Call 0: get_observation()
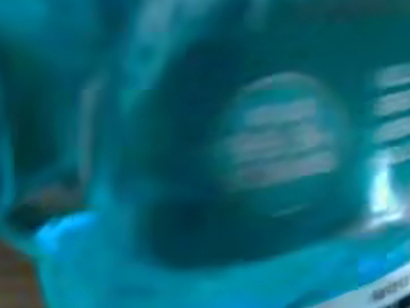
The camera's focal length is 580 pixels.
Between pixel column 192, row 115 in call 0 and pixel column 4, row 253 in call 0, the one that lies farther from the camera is pixel column 4, row 253 in call 0.
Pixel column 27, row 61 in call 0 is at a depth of 7.5 centimeters.
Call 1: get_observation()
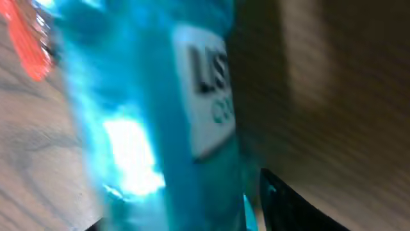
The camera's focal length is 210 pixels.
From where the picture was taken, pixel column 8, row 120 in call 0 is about 7.8 centimeters away.
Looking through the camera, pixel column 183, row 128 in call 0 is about 7.3 centimeters away.
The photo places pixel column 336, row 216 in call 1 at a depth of 10.3 centimeters.
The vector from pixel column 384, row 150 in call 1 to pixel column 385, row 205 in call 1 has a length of 2.8 centimeters.
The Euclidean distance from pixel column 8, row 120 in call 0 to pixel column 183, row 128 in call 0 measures 2.2 centimeters.
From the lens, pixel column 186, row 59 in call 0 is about 7.3 centimeters away.
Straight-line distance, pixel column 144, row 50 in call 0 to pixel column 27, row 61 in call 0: 1.4 centimeters.
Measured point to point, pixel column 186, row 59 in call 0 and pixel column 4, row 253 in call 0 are 4.5 centimeters apart.
